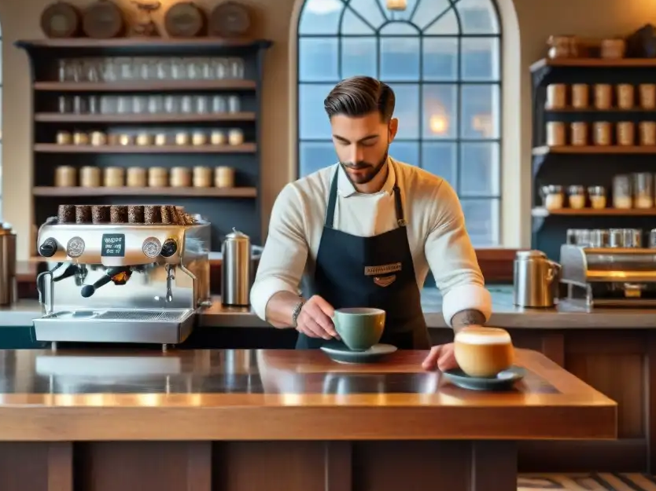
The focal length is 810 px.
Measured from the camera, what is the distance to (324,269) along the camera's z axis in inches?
95.6

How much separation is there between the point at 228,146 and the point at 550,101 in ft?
6.89

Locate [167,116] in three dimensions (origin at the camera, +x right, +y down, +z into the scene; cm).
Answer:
(-104, -84, 525)

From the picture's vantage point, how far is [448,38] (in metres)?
5.84

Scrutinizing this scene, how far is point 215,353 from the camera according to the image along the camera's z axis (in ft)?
6.78

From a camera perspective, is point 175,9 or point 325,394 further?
point 175,9

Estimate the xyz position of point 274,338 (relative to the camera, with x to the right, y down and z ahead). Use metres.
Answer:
(-0.21, 0.35, 3.07)

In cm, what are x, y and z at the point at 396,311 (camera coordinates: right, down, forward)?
(21, 20, 243)

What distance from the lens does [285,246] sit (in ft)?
7.78

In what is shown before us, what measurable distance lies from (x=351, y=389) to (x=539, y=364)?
52 cm

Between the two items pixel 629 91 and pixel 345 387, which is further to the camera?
pixel 629 91

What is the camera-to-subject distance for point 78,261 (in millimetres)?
2524

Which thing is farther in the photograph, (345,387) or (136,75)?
(136,75)

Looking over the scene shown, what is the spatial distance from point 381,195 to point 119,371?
3.10 ft

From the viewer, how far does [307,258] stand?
7.98ft

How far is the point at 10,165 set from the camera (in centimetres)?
557

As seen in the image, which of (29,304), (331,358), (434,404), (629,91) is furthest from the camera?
(629,91)

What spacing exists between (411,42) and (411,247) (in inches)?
147

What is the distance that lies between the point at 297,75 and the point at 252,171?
0.82 meters

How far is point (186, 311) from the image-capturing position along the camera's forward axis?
2604mm

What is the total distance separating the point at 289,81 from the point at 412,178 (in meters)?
3.22

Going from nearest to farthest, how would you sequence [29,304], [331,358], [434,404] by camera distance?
[434,404], [331,358], [29,304]

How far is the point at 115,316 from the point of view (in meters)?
2.49
